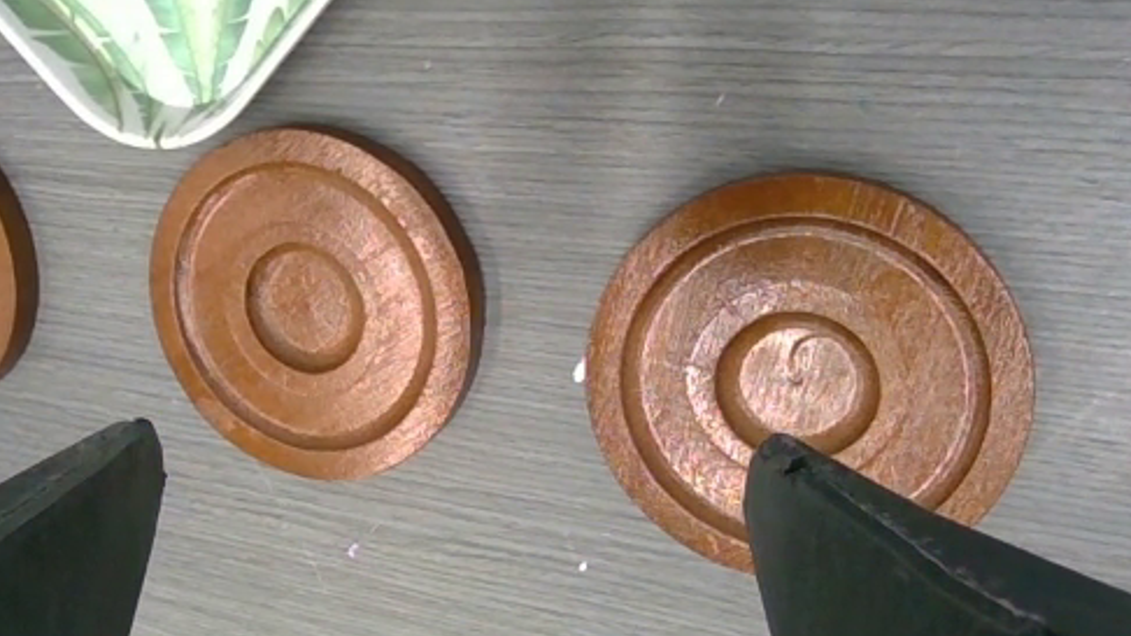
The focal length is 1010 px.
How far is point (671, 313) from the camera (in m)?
0.264
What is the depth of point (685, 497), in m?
0.277
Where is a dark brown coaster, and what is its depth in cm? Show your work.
Pixel: (811, 318)
Opposite edges: (592, 407), (1020, 318)
Apparent size = sqrt((1020 - 592)^2 + (407 - 318)^2) = 437 px
Actual size ≈ 10.7 cm
Distance = focal length * actual size / apparent size = 1010 * 10.7 / 437 = 24.7 cm
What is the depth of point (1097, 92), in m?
0.223
